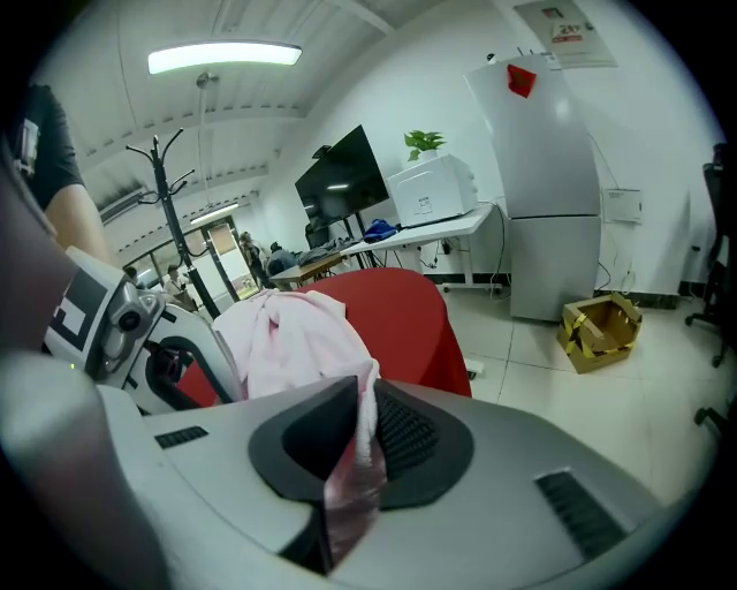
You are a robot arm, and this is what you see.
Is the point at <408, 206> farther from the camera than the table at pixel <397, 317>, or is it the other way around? the point at <408, 206>
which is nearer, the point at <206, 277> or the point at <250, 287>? the point at <206, 277>
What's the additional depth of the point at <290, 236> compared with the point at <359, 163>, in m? roughly 2.44 m
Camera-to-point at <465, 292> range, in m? roughly 1.48 m
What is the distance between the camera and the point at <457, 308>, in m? roughly 1.34 m
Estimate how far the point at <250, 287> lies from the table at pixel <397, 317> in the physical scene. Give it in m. roughly 5.64 m
